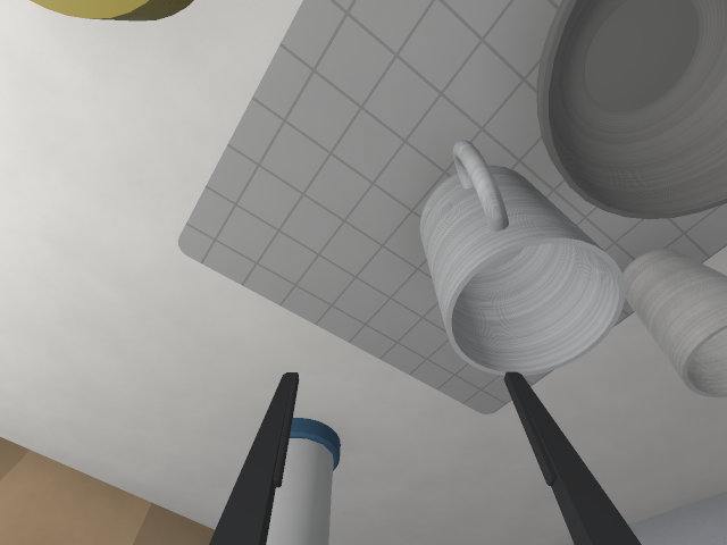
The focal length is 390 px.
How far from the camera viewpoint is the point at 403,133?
0.259 meters

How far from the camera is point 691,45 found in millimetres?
228

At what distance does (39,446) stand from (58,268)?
10.76 inches

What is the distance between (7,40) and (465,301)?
0.331m

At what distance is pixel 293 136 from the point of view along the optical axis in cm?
26.1

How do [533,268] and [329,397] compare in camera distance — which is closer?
[533,268]

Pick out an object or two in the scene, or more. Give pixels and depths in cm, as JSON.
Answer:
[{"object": "bowl", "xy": [637, 103], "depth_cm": 24.5}, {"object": "mug", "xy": [523, 287], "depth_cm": 27.8}, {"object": "cup", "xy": [683, 315], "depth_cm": 25.2}]

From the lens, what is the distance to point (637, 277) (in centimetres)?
30.0

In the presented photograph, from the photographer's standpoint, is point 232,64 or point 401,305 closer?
point 232,64

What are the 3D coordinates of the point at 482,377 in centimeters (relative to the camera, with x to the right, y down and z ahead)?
(11.8, 10.5, 38.4)

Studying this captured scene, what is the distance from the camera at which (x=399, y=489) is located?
19.44 inches

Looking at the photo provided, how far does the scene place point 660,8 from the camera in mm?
219

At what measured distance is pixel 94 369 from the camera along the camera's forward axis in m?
0.380

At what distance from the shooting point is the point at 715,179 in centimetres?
22.6

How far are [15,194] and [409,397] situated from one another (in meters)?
0.376

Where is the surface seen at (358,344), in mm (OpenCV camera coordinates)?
(-5, 68, 361)

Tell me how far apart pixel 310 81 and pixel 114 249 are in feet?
0.673

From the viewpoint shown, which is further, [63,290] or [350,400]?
[350,400]
